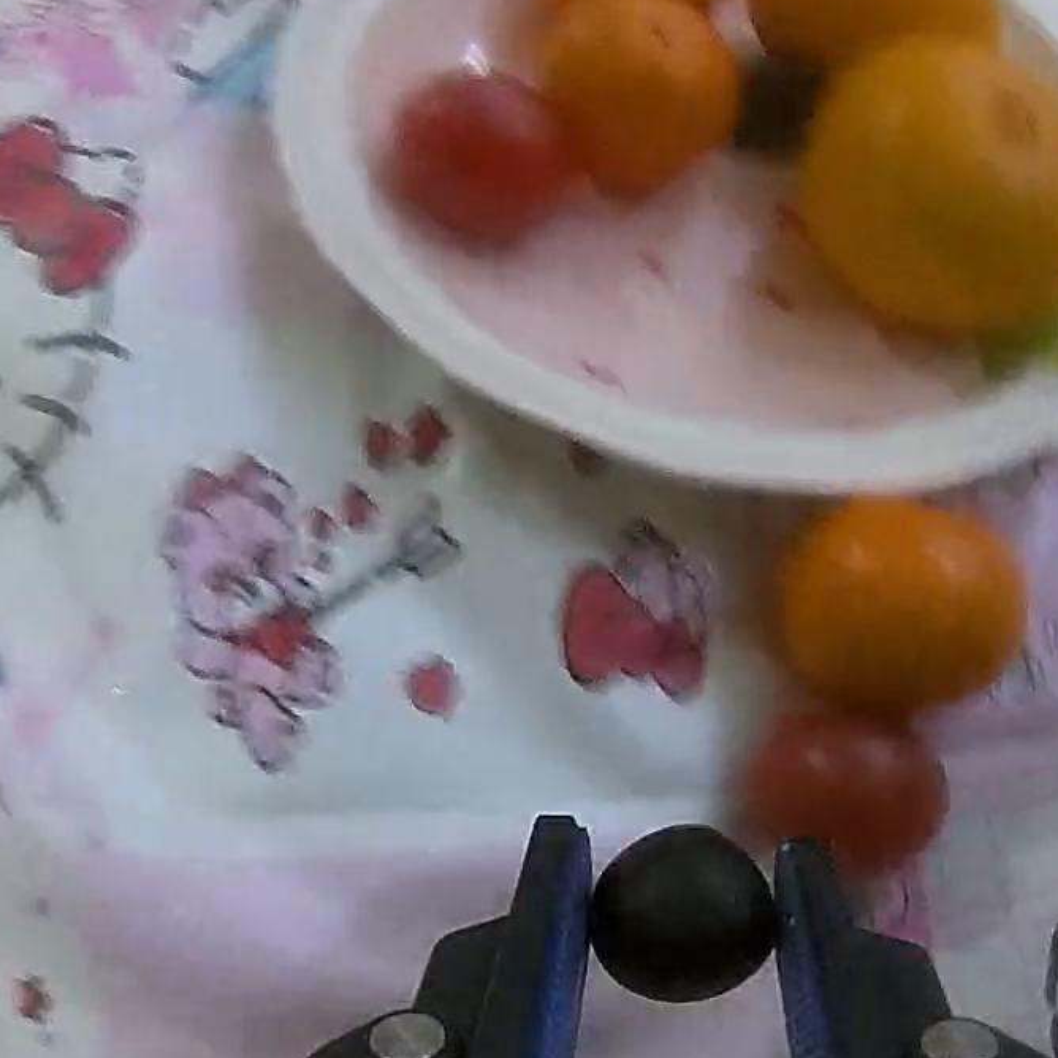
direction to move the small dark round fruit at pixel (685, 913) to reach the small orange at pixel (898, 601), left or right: right
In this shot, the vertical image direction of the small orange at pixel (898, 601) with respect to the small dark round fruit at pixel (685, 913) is up.
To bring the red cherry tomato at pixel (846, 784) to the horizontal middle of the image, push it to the left.
